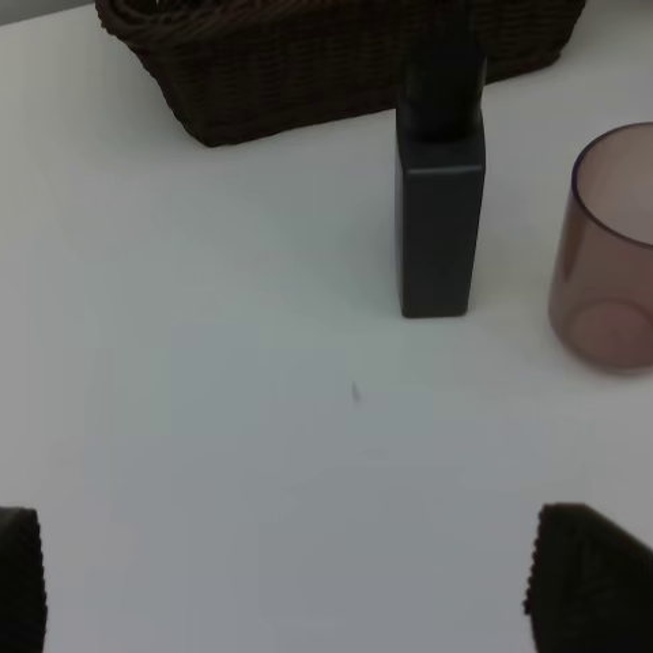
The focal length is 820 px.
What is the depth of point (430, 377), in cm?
40.5
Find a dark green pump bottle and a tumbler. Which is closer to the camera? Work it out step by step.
Dark green pump bottle: pixel (442, 219), depth ≈ 36.4 cm
Tumbler: pixel (626, 250), depth ≈ 31.5 cm
Comparison: 31.5 < 36.4
Answer: tumbler
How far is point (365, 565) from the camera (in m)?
0.36
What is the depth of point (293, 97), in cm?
49.4
